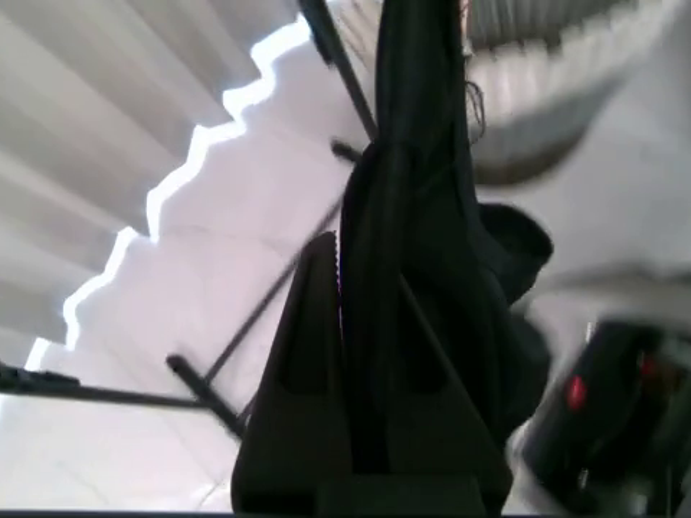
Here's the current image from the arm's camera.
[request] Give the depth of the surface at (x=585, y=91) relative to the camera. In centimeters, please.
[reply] That's 81.2 centimeters.
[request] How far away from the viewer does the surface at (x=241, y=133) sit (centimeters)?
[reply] Approximately 141.4 centimeters.
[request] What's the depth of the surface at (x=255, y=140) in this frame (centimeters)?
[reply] Estimated at 139.2 centimeters.
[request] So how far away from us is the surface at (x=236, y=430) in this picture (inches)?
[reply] Estimated at 42.3 inches.
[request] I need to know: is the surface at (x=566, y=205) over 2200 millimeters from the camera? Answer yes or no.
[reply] No
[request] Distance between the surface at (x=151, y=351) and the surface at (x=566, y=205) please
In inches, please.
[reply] It's about 43.1 inches.
